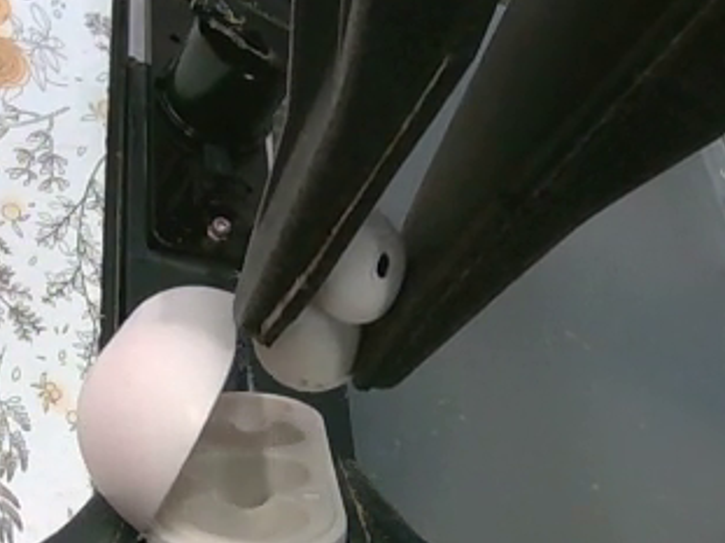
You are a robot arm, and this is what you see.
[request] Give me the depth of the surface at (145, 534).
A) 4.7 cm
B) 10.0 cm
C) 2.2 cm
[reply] B
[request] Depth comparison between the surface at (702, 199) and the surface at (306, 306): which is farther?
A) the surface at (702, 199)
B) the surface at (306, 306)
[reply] A
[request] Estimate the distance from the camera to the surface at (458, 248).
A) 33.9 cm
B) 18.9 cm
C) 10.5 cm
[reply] C
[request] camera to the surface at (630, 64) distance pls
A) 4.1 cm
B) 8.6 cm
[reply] B
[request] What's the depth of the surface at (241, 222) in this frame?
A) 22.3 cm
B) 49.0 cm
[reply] B
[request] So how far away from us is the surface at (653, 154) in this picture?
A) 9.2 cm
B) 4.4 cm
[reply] A
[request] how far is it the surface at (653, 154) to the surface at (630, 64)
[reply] 1.0 cm
